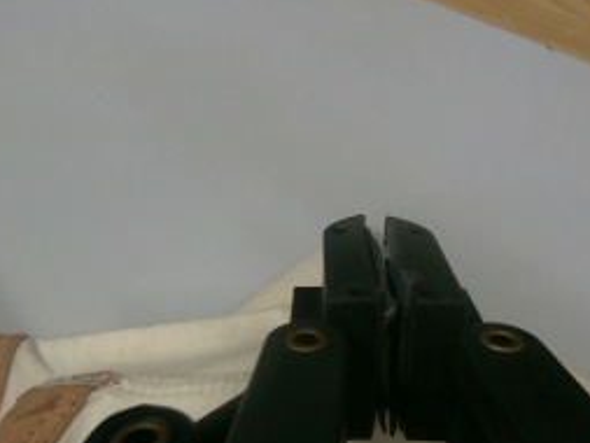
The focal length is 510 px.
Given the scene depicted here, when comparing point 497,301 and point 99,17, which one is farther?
point 99,17

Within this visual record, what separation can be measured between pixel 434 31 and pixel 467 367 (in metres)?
0.25

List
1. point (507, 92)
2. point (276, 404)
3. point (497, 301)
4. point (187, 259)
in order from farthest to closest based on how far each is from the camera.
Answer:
point (507, 92)
point (187, 259)
point (497, 301)
point (276, 404)

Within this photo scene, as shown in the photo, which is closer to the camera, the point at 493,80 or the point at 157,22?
the point at 493,80

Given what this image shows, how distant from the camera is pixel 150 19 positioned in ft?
1.06

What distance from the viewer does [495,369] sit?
0.06m

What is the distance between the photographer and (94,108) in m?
0.28

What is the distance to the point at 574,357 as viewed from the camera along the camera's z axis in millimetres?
157

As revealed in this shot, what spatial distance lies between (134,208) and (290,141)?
76 mm

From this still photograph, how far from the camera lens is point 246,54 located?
0.29 m

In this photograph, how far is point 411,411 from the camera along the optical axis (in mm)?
79

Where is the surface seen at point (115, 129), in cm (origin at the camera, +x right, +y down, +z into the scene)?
(-9.0, -4.6, 26.1)

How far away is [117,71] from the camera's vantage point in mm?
294

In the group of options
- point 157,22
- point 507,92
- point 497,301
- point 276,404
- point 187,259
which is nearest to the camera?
point 276,404

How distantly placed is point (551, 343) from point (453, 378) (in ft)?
0.36

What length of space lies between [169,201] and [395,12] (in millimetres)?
173

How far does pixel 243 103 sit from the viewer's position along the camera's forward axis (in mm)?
259

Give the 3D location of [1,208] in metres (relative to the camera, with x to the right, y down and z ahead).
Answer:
(-0.132, -0.006, 0.236)

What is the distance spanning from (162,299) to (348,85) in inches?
5.53

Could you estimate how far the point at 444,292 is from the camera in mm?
79

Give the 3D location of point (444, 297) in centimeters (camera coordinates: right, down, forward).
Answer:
(2.3, 1.2, 7.7)

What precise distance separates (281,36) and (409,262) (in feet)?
0.77

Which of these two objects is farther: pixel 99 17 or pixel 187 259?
pixel 99 17
